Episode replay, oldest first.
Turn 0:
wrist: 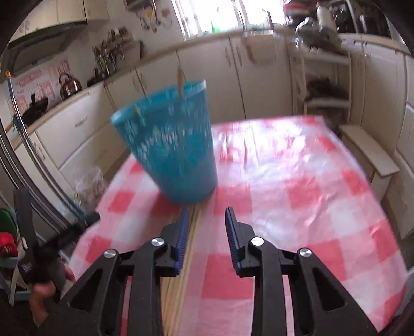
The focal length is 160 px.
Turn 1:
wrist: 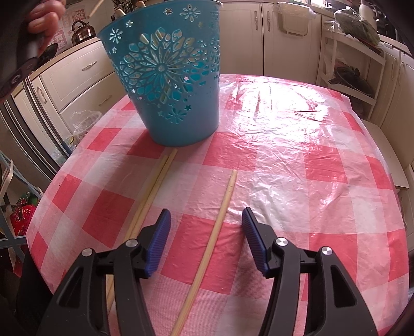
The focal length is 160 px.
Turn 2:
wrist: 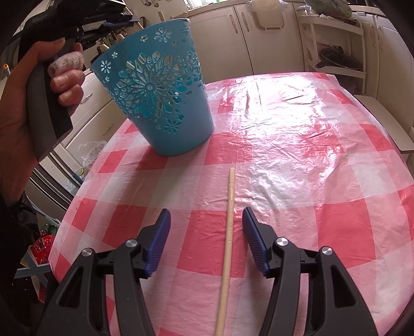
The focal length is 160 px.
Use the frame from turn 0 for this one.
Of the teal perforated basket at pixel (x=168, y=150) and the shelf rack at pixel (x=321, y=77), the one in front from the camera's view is the teal perforated basket.
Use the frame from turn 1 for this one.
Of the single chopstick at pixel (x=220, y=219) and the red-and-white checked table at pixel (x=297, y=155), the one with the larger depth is the red-and-white checked table.
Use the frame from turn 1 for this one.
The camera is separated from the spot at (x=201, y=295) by 4 in.
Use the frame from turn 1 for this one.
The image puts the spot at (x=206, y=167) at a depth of 6 in.
